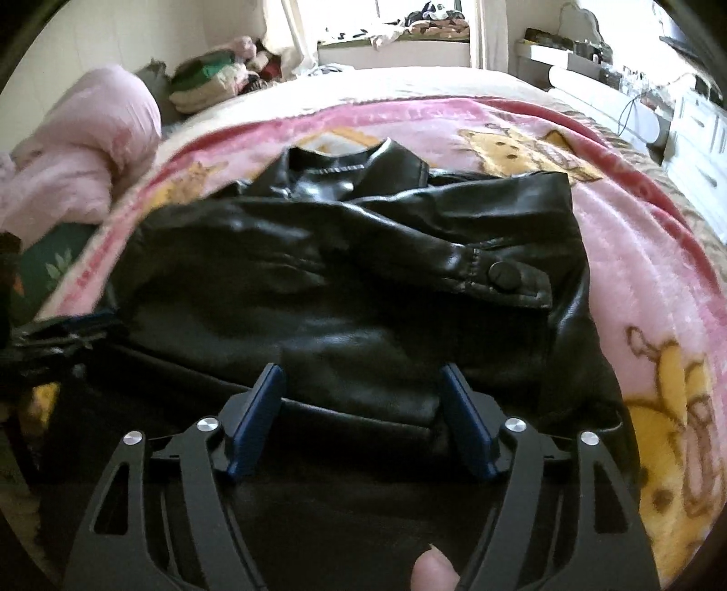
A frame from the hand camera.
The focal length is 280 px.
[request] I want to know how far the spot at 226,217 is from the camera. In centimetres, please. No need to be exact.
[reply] I'd say 21cm.
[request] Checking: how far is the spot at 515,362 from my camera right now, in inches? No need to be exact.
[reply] 5in or so.
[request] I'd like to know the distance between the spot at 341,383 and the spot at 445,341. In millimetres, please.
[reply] Straight line: 55mm.
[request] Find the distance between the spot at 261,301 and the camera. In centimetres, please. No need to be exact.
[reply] The depth is 16cm.
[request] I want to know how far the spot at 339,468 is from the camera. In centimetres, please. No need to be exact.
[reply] About 11cm from the camera.
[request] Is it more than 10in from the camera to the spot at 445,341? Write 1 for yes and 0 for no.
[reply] 0
